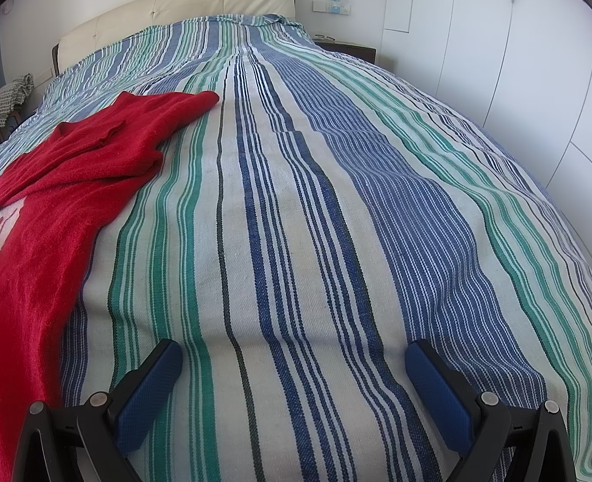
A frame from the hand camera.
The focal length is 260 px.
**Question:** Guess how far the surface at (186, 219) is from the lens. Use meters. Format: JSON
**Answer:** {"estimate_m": 0.123}

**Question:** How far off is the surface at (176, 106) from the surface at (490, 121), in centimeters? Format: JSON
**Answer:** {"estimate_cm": 110.8}

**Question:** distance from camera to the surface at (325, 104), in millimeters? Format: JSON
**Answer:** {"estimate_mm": 226}

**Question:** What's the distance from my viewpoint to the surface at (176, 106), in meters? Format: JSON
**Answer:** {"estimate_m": 0.194}

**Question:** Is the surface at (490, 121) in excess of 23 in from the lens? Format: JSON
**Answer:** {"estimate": true}

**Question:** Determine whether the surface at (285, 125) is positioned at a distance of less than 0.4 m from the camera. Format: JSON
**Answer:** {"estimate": true}

